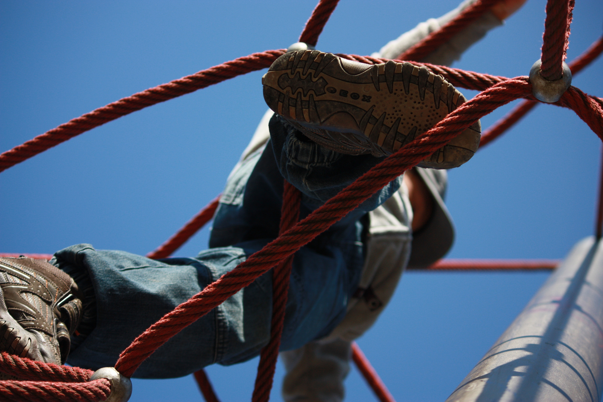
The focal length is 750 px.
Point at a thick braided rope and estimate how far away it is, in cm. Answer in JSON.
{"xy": [317, 222], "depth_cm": 68.3}
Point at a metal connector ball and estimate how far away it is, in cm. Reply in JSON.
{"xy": [548, 85], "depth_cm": 67.5}
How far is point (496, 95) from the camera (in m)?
0.67
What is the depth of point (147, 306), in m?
0.76
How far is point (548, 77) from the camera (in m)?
0.67
